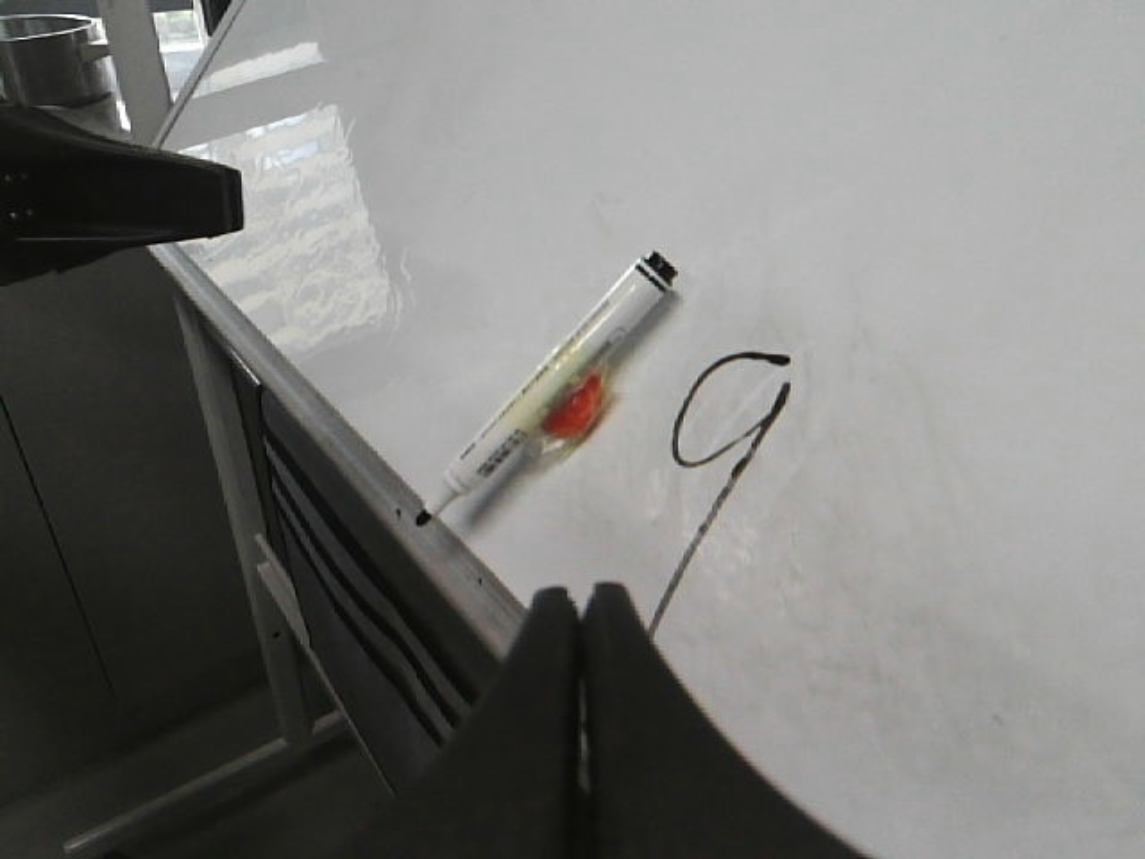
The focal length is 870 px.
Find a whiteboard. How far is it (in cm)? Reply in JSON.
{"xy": [891, 192], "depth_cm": 28.7}
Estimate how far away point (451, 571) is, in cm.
34.8
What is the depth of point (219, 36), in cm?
71.4
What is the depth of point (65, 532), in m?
1.070
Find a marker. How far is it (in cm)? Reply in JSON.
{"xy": [650, 276], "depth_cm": 31.2}
